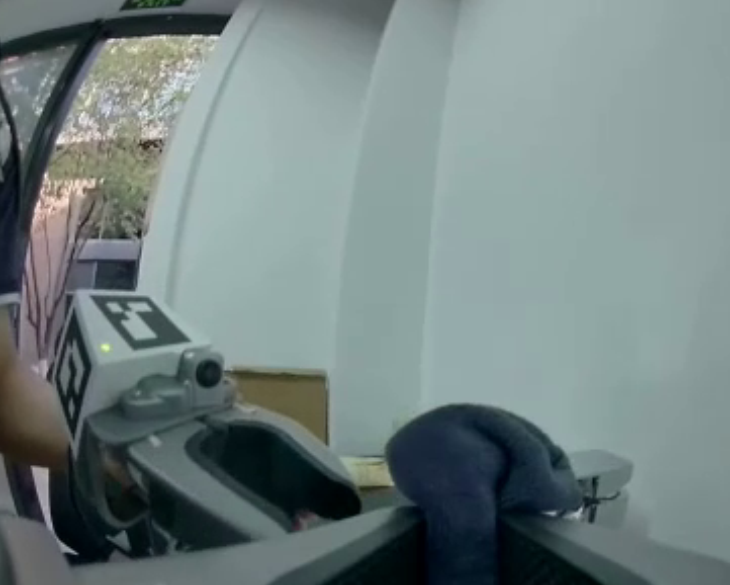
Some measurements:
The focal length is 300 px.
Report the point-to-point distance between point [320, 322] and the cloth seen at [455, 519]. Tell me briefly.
The distance is about 89.3 cm.
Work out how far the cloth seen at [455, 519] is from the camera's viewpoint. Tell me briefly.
Close to 7.7 cm.
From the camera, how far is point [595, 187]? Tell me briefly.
27.5 cm.
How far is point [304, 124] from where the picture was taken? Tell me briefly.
Approximately 105.1 cm.
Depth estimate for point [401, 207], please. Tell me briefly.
I'd say 71.9 cm.
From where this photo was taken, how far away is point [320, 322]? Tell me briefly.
Roughly 95.5 cm from the viewpoint.
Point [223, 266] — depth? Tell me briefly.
About 96.0 cm from the camera.
